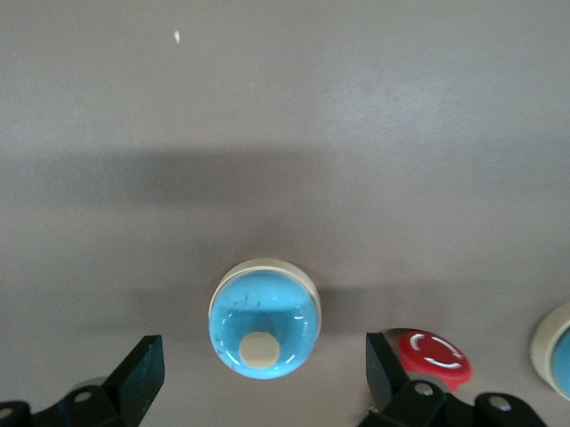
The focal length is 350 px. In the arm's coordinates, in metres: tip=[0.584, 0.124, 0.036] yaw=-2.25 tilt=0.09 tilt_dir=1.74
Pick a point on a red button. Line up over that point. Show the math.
Red button: at (433, 357)
Going straight down, the gripper lands at: (264, 338)
Offset right in the image ≈ 0.088 m
Offset up in the image ≈ -0.020 m
Image right, in the arm's axes = (cos(yaw), sin(yaw)) = (cos(-2.25), sin(-2.25)) = (-0.628, -0.778)
Image up, in the arm's axes = (-sin(yaw), cos(yaw)) = (0.778, -0.628)
Move = offset right × image right + offset up × image up = 0.088 × (-0.628, -0.778) + (-0.020) × (0.778, -0.628) = (-0.071, -0.056) m
New position = tip + move = (0.584, 0.124) + (-0.071, -0.056) = (0.513, 0.068) m
Length of the move = √((-0.071)² + (-0.056)²) = 0.090 m
Lined up to begin with (within 0.02 m)? 0.090 ≥ 0.02, so no
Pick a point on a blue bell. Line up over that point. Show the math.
Blue bell: at (264, 319)
Going straight down, the gripper lands at: (264, 338)
Offset right in the image ≈ -0.001 m
Offset up in the image ≈ 0.007 m
Image right, in the arm's axes = (cos(yaw), sin(yaw)) = (cos(-2.25), sin(-2.25)) = (-0.628, -0.778)
Image up, in the arm's axes = (-sin(yaw), cos(yaw)) = (0.778, -0.628)
Move = offset right × image right + offset up × image up = -0.001 × (-0.628, -0.778) + 0.007 × (0.778, -0.628) = (0.006, -0.004) m
New position = tip + move = (0.584, 0.124) + (0.006, -0.004) = (0.590, 0.120) m
Length of the move = √(0.006² + (-0.004)²) = 0.007 m
Lined up to begin with (within 0.02 m)? 0.007 < 0.02, so yes
